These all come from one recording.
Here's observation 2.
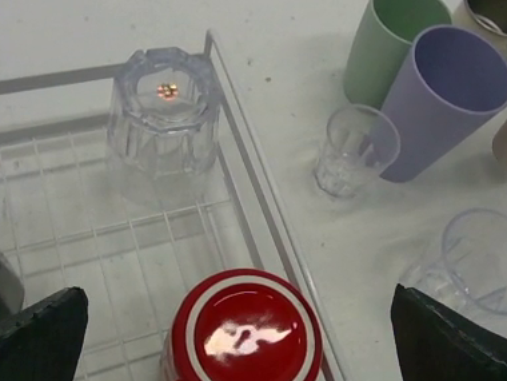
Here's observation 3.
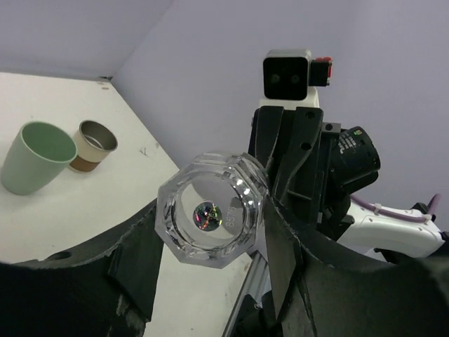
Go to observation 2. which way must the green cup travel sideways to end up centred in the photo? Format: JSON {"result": "left"}
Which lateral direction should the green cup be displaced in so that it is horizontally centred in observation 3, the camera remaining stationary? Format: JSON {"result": "right"}
